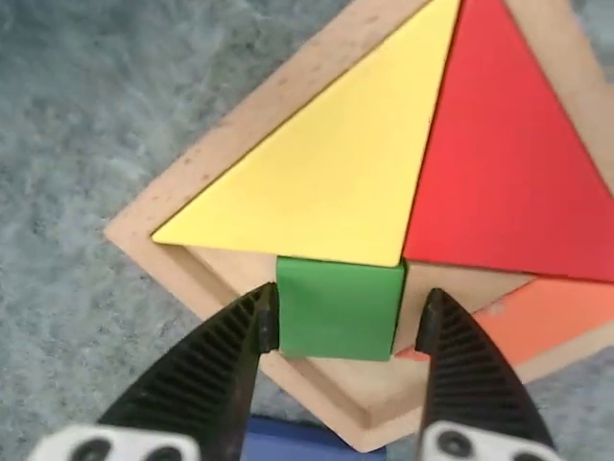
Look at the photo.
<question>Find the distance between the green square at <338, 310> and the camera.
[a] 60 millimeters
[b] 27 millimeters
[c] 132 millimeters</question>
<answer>c</answer>
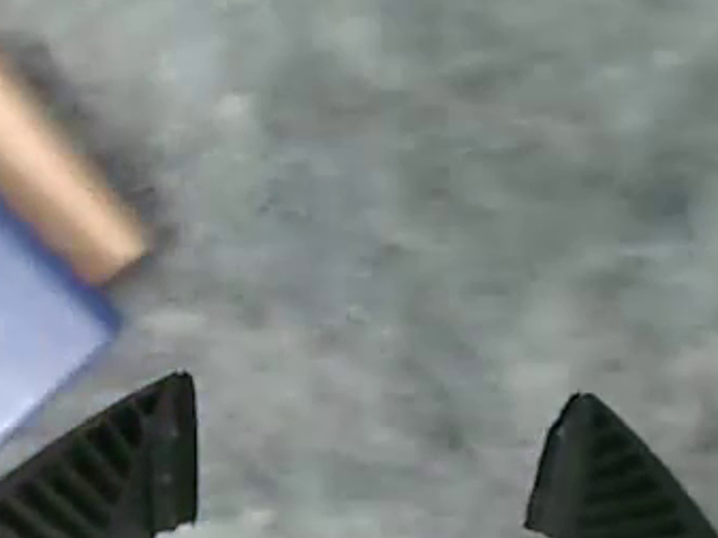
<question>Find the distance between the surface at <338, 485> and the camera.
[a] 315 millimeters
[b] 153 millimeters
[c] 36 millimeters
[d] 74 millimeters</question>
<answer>b</answer>
